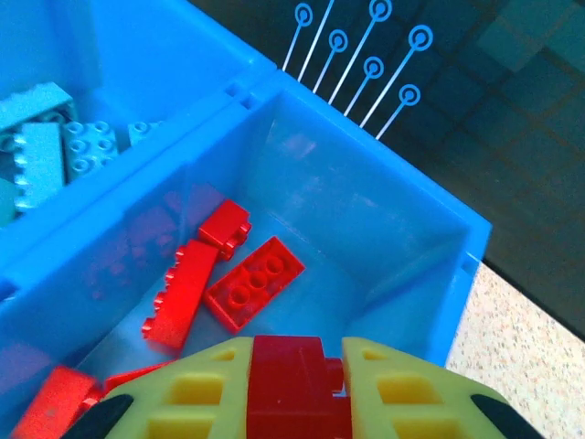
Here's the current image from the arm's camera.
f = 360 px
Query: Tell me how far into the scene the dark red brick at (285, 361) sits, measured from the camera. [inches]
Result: 3.2
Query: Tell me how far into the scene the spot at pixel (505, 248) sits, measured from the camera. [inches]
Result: 13.0
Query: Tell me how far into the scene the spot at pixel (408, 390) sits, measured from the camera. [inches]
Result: 2.8
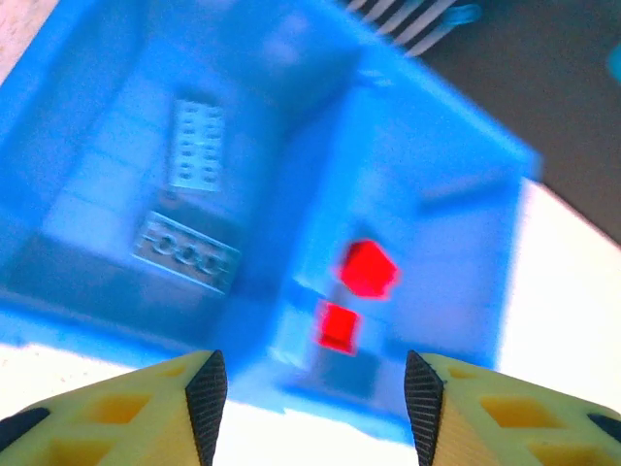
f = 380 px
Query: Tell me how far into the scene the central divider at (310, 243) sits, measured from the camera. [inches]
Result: 7.8
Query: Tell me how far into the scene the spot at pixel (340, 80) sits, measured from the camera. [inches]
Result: 10.0
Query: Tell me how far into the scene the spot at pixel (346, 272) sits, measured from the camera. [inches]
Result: 12.2
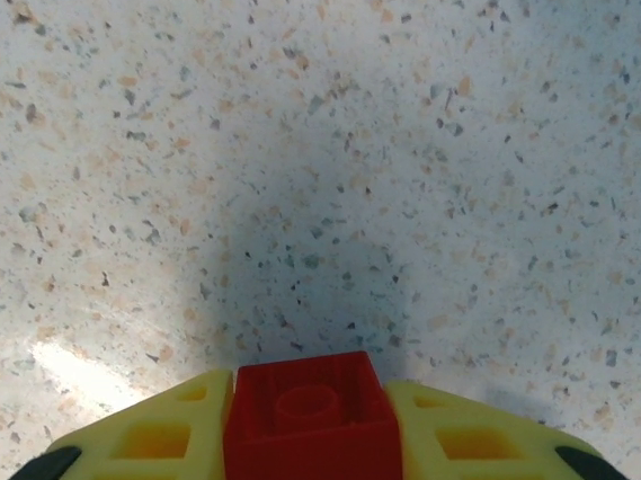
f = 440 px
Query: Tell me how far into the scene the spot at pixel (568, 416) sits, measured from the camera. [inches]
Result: 4.7
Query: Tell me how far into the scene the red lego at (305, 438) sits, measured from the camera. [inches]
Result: 3.0
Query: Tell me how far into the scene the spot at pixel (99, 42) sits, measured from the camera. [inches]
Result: 3.6
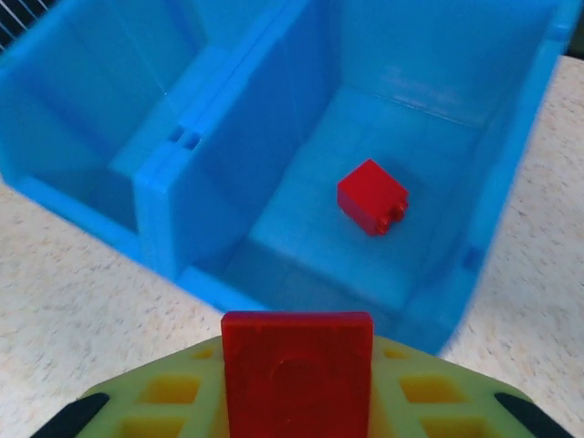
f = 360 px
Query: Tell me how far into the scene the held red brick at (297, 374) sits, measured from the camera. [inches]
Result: 2.9
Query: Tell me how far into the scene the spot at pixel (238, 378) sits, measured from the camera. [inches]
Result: 2.8
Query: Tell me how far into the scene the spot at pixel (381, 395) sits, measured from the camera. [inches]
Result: 2.4
